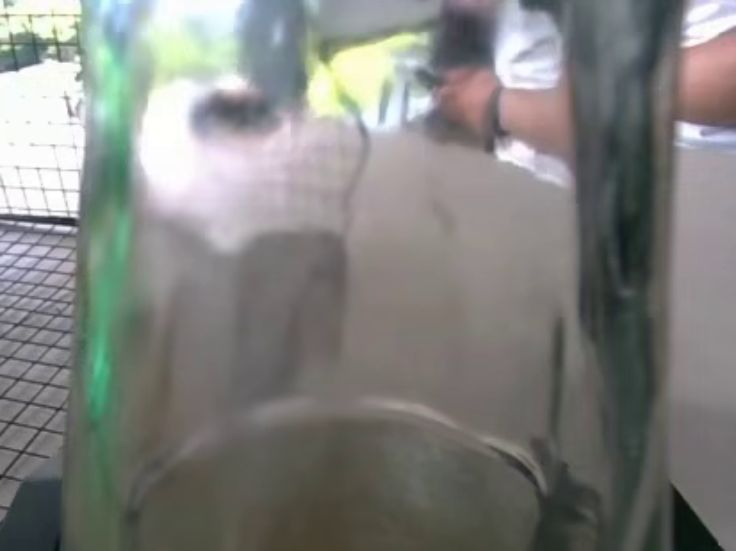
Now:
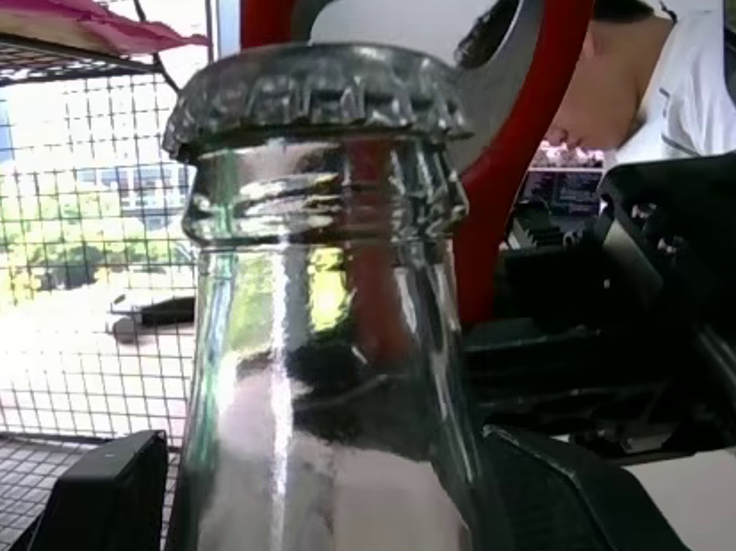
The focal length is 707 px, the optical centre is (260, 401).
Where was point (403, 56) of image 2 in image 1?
out of view
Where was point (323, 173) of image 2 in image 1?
out of view
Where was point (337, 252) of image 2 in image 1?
out of view
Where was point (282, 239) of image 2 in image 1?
out of view
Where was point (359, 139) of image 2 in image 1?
out of view
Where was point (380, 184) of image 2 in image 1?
out of view
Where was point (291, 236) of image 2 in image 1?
out of view
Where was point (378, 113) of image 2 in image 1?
out of view
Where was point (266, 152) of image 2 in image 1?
out of view
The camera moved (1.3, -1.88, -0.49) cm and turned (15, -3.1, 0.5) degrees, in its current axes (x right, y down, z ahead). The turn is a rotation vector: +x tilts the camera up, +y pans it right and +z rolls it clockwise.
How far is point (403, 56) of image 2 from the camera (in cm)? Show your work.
In image 1: out of view, so can't triangulate
Estimated depth: about 7.3 cm
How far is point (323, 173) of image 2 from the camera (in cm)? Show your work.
In image 1: out of view, so can't triangulate
Estimated depth: about 7.3 cm
